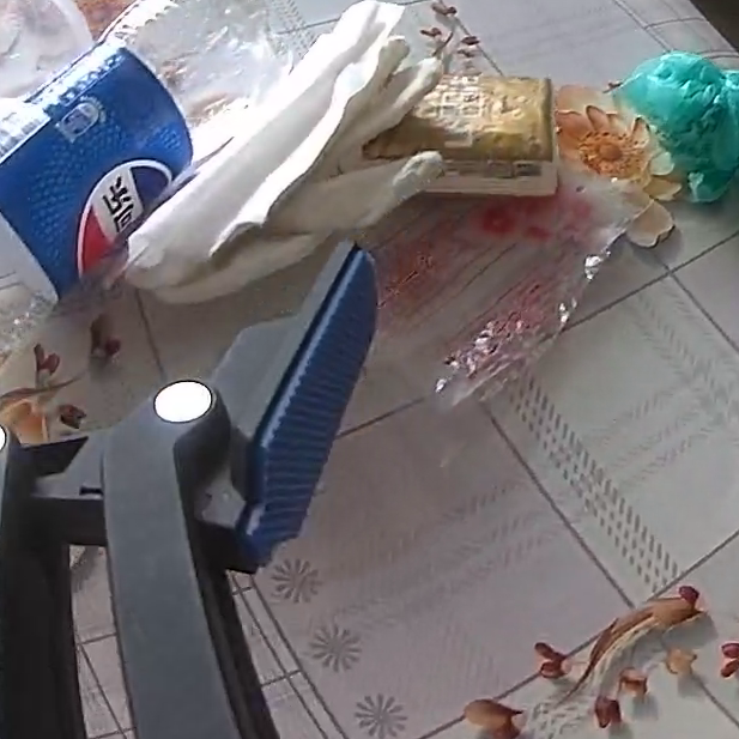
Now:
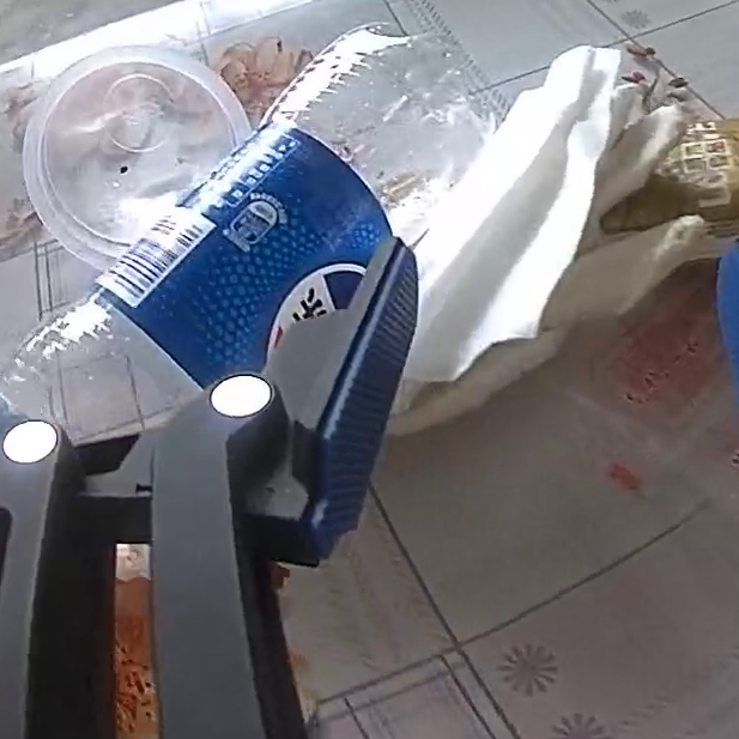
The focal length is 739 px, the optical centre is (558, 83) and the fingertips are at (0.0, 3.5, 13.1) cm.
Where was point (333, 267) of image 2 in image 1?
[139, 162]
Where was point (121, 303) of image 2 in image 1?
out of view
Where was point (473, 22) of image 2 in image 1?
out of view
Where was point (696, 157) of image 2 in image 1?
[452, 104]
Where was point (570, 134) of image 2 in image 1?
[341, 73]
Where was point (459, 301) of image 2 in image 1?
[220, 201]
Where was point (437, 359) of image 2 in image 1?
[197, 243]
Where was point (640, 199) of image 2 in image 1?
[396, 134]
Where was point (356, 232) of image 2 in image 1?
[160, 136]
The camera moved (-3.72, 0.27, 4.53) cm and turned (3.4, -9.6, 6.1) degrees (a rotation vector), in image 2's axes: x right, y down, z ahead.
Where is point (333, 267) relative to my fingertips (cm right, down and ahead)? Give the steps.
Match in image 1: (139, 162)
Lens distortion: too large to triangulate
Depth by eye ≈ 19.3 cm
Right of the camera ≈ -6.2 cm
Down from the camera ≈ 5.1 cm
From the fingertips = (right, down, depth) - fingertips = (-6.2, 5.1, 19.3) - (0.0, 3.5, 13.1) = (-6.2, 1.6, 6.2) cm
Between the fingers? no
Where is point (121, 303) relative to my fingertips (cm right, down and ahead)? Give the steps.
Match in image 1: out of view, so can't triangulate
Depth by eye ≈ 15.5 cm
Right of the camera ≈ -10.9 cm
Down from the camera ≈ 5.5 cm
From the fingertips = (right, down, depth) - fingertips = (-10.9, 5.5, 15.5) - (0.0, 3.5, 13.1) = (-10.9, 2.0, 2.4) cm
Between the fingers? no
